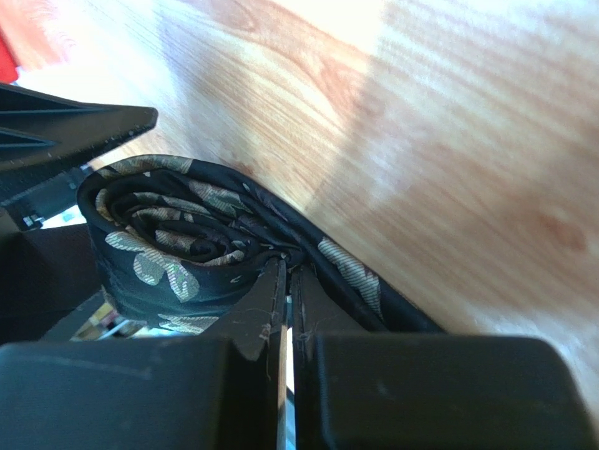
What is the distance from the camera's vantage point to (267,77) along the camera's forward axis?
10.9cm

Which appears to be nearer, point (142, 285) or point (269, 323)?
point (269, 323)

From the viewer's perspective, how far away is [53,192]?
309mm

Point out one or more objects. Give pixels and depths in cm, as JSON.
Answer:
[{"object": "coil", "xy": [171, 245], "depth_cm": 14.4}]

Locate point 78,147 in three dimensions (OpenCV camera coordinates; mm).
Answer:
(-76, -27, 137)

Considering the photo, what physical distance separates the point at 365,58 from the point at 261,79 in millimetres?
39

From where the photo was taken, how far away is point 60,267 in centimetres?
18.1

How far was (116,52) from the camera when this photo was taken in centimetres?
18.5

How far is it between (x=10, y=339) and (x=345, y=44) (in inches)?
6.58

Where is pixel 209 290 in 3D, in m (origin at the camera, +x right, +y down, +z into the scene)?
(-0.030, 0.022, 0.133)

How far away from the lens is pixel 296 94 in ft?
0.342

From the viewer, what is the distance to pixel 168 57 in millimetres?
148

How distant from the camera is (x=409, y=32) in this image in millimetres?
71

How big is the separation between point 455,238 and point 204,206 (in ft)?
0.311

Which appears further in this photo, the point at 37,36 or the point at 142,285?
the point at 37,36

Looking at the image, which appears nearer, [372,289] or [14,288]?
[372,289]

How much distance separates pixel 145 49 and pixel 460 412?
17.0 cm

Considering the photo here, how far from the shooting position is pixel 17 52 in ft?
1.294
